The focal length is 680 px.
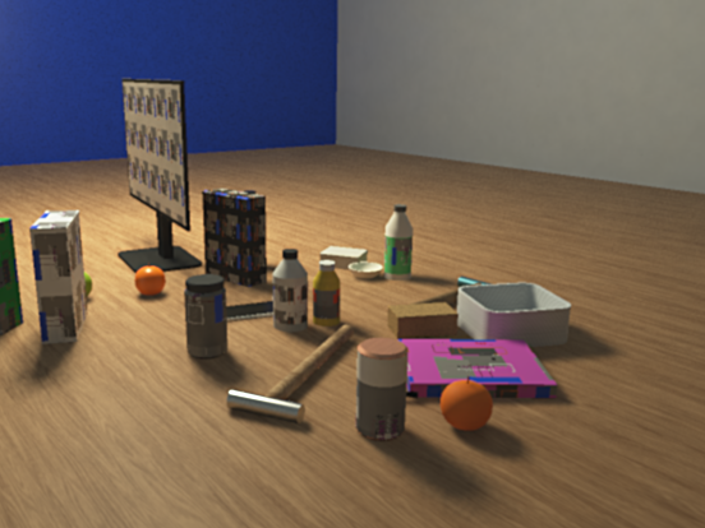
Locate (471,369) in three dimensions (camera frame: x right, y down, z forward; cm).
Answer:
(18.5, 16.4, 106.7)

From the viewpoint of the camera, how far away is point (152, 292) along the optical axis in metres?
1.435

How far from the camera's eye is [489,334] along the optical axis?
1205 mm

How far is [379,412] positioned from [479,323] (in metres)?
0.405

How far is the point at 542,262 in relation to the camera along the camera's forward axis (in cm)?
178.7

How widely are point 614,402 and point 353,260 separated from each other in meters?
0.781

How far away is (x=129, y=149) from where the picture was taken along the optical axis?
1.837m

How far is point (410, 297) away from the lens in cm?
147.7

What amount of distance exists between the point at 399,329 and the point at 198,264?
2.111ft

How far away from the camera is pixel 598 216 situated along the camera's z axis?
2.397 metres

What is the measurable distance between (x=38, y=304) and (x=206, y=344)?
1.017ft

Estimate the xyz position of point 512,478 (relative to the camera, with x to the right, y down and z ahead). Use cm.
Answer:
(19.0, 25.6, 82.0)

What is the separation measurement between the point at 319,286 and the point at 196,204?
1332mm

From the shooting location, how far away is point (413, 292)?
1513 millimetres

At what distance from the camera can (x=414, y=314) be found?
1248 millimetres

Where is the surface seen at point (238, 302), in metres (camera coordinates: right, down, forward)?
(-0.240, 0.082, 1.419)

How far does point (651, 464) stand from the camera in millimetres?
860
